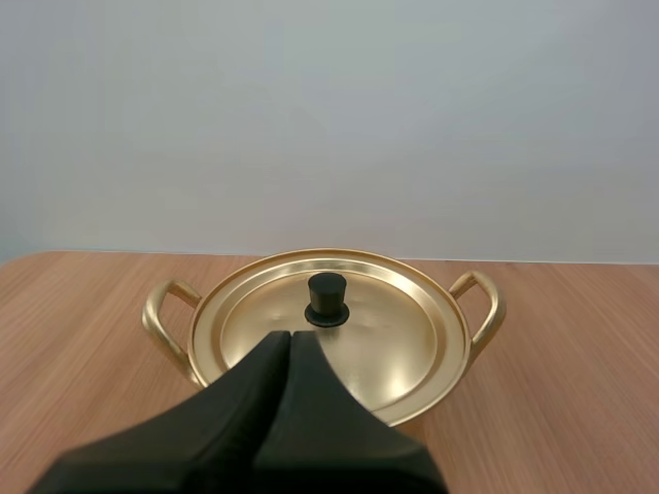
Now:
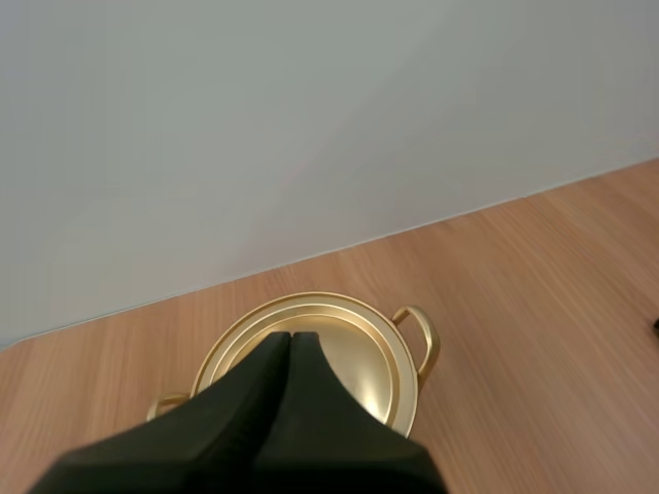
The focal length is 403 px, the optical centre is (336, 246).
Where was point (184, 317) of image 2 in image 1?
[216, 272]
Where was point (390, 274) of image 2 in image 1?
hidden
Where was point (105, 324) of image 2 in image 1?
[137, 258]
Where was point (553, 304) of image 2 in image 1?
[635, 361]
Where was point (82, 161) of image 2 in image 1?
[192, 71]
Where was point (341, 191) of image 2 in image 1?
[415, 189]
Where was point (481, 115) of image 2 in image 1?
[577, 148]
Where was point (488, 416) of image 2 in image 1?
[541, 450]
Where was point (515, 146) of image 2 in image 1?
[605, 197]
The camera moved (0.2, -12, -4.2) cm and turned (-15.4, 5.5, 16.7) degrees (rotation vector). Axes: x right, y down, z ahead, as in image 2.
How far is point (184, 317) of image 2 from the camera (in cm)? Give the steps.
Same point in image 1: (216, 272)
Lens distortion: small
Corrected for the turn = (216, 272) rotated by (15.4, -5.5, -16.7) degrees = (169, 204)
Disparity in y = 204 - 317 = -113 px
Pixels from centre = 204 - 246 = -42 px
Depth = (focal length * move down - pixels from centre * move ahead) / disparity = (403 * (-12) - (-42) * (-4.2)) / (-113) = (-4836 - 176.4) / (-113) = -5012.4 / (-113) = 44.4 cm
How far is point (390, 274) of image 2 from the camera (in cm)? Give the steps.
Same point in image 1: hidden, so can't triangulate
Depth by eye: about 44.2 cm
